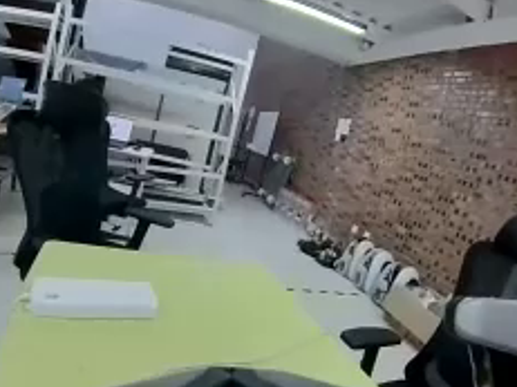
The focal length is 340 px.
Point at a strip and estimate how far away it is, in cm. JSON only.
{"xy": [95, 298], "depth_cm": 55.0}
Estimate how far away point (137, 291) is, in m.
0.614
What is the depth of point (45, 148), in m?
1.169
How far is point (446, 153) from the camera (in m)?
2.621
